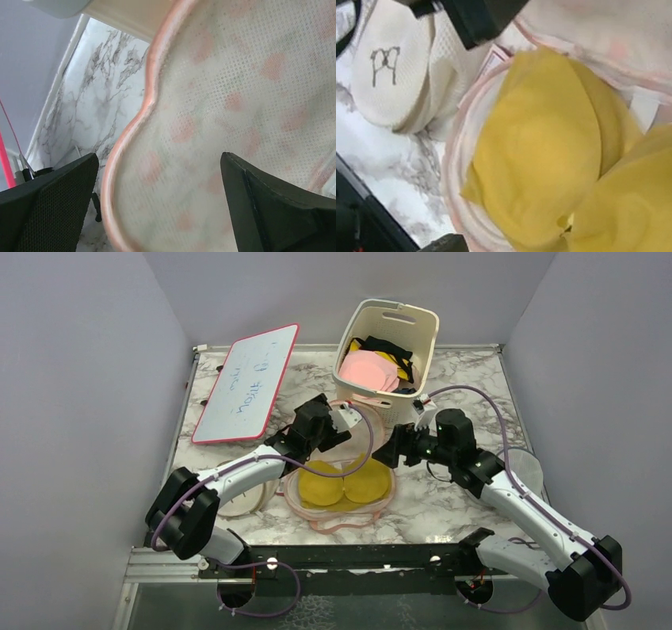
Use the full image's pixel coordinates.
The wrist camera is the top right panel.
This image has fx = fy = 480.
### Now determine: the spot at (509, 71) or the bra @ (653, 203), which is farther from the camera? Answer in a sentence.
Measured from the camera, the farther of the spot at (509, 71) and the bra @ (653, 203) is the spot at (509, 71).

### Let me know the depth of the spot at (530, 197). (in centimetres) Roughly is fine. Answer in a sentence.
From where the picture was taken, the spot at (530, 197) is about 36 centimetres away.

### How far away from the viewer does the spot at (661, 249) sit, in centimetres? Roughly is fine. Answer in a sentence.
The camera is separated from the spot at (661, 249) by 28 centimetres.

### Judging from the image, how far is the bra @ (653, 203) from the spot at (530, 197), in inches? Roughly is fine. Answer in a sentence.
From the bra @ (653, 203) to the spot at (530, 197) it is 4 inches.

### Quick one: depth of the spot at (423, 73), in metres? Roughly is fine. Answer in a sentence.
The estimated depth of the spot at (423, 73) from the camera is 0.48 metres.

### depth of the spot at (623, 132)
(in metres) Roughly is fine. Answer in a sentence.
In camera coordinates, the spot at (623, 132) has a depth of 0.32 metres.

